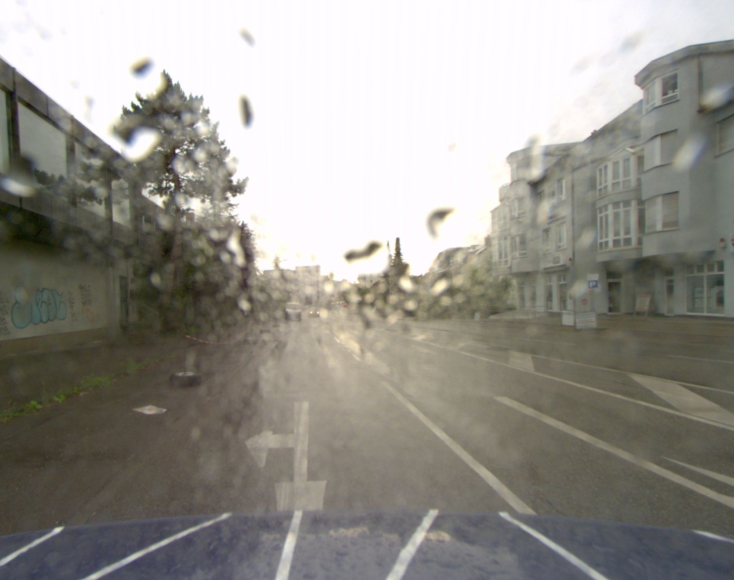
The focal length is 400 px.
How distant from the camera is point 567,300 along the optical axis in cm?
2783

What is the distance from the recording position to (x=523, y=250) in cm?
3222

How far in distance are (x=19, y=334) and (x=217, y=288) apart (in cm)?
1192

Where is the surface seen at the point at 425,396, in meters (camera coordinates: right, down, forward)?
(0.97, 1.92, 7.33)

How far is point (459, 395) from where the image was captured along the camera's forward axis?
7.45 meters

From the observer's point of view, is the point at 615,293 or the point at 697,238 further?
the point at 615,293

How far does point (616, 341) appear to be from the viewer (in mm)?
16278

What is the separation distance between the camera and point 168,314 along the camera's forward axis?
1767 centimetres

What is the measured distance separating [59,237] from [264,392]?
28.1 feet

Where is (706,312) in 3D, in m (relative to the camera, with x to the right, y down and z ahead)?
(15.19, 1.12, 21.28)

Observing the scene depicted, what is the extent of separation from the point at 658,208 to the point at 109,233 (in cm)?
2421

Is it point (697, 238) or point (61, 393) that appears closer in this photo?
point (61, 393)

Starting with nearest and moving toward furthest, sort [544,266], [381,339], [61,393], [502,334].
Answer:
[61,393] < [381,339] < [502,334] < [544,266]

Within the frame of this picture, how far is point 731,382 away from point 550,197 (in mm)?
23423

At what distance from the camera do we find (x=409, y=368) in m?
10.4

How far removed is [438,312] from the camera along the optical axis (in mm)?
41902

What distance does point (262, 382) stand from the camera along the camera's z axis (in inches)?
341

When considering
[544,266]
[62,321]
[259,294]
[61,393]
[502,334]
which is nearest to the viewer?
[61,393]

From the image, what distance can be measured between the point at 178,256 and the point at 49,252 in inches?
284

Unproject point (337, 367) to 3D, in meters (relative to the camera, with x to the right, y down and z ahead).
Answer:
(-0.85, 2.07, 10.48)

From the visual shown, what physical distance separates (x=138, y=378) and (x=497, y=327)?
21567mm

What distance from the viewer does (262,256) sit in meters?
31.4

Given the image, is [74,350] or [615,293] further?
[615,293]
